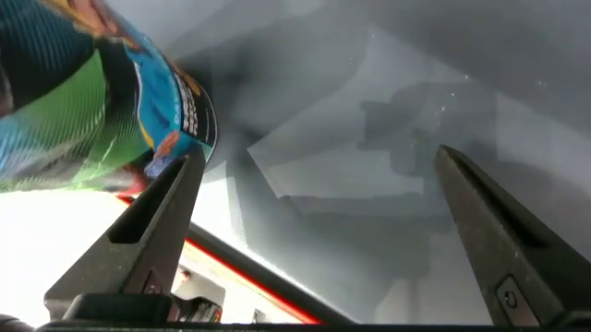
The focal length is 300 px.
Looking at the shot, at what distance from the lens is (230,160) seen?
152 mm

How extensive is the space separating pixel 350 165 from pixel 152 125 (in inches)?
3.56

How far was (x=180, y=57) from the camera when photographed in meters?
0.163

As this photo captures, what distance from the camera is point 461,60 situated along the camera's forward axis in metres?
0.156

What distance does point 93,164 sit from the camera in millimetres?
90

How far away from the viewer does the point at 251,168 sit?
15.2 cm

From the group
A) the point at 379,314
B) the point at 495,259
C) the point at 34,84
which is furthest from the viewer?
the point at 379,314

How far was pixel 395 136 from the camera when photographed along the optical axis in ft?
0.499

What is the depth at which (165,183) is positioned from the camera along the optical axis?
10.1 cm

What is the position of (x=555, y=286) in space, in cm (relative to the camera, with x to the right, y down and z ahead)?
(5.6, 2.6, 6.7)

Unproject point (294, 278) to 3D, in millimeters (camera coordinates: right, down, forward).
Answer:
(-1, 54, 147)

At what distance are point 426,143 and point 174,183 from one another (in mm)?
118

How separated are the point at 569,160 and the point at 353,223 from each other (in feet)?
0.361

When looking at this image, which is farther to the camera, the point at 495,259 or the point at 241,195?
the point at 241,195

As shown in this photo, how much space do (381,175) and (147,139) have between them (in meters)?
0.105

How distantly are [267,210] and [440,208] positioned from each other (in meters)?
0.084

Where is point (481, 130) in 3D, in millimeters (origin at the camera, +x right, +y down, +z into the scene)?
(93, -18, 152)

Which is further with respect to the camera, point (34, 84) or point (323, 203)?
point (323, 203)

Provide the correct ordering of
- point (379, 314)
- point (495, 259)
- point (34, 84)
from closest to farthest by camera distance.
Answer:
point (34, 84) → point (495, 259) → point (379, 314)

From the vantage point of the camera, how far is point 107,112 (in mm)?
83

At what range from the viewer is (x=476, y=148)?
15.1cm

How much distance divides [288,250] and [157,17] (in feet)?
0.476

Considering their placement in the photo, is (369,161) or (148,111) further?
(369,161)
